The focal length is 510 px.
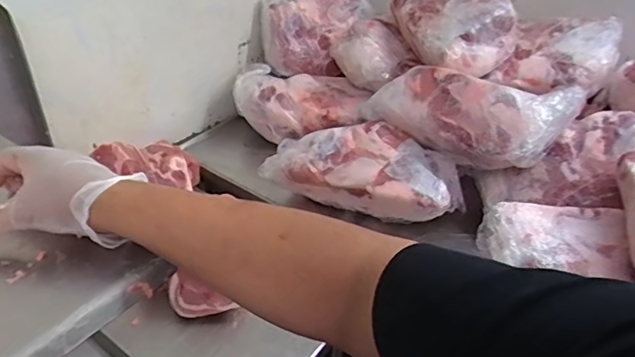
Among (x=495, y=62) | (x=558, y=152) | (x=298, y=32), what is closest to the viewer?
(x=558, y=152)

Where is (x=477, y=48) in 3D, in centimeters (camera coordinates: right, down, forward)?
(34.3, -28.0, 109.6)

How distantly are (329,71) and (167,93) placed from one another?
16.15 inches

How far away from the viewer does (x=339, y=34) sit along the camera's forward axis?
132.6 cm

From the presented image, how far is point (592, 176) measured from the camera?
979 millimetres

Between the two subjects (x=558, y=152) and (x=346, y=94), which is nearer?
(x=558, y=152)

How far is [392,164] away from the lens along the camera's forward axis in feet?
3.342

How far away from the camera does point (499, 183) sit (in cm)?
103.8

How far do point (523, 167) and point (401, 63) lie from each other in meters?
0.395

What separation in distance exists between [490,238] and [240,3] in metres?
0.821

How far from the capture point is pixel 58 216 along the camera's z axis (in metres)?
0.432

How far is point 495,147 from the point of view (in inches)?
37.07

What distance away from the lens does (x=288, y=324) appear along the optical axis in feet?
1.381

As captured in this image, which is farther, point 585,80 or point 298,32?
point 298,32

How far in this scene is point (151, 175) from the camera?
101.5 cm

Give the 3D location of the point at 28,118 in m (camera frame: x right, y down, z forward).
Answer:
(-0.505, -0.105, 0.893)

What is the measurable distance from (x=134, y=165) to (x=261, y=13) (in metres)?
0.560

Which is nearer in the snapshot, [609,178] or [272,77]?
[609,178]

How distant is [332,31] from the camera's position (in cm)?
132.7

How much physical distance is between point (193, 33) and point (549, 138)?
31.11 inches

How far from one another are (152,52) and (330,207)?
51.3 cm

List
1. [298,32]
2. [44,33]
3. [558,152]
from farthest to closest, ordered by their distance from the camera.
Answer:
[298,32] → [558,152] → [44,33]

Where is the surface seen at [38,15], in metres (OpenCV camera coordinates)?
(-0.468, -0.274, 0.856)
